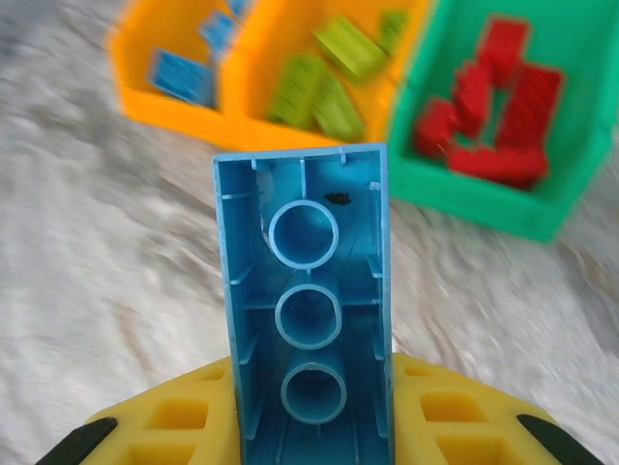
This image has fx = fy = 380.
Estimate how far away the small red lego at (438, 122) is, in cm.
27.5
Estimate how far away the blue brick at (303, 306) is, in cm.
7.3
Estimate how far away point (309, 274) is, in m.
0.074
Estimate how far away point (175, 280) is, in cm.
31.8
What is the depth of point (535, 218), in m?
0.238
